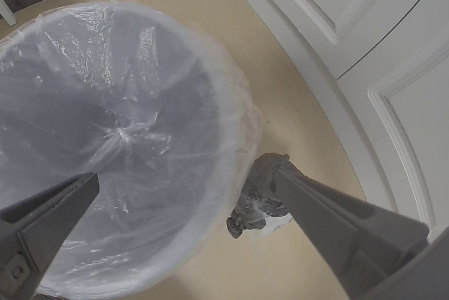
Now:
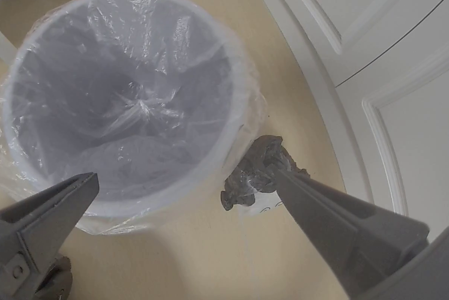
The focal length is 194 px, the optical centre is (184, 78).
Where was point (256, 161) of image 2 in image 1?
[262, 186]
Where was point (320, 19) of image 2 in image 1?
[308, 8]
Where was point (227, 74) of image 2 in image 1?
[208, 96]
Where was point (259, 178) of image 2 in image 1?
[267, 202]
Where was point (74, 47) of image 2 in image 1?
[29, 82]
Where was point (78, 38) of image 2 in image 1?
[32, 71]
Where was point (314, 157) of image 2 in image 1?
[323, 158]
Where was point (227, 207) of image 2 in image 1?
[236, 235]
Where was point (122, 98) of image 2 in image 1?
[100, 128]
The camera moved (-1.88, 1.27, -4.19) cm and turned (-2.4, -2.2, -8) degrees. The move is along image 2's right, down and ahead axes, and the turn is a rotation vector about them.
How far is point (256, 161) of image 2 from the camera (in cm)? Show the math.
Match in image 1: (262, 186)
Lens distortion: too large to triangulate
Depth by eye ≈ 22.5 cm
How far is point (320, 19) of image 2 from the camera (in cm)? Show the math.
Match in image 1: (308, 8)
Lens distortion: too large to triangulate
Depth by eye ≈ 35.4 cm
